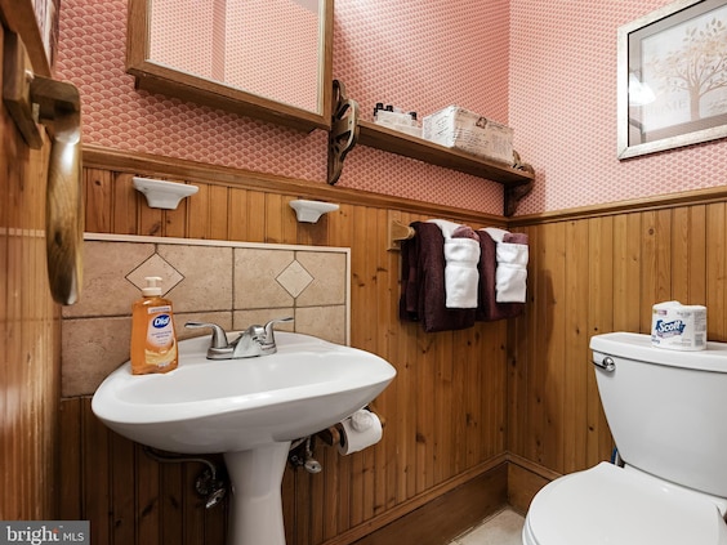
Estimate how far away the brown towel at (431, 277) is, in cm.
127.1
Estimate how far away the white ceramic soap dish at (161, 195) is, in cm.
87.0
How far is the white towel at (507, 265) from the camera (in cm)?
141.2
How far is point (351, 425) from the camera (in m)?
1.01
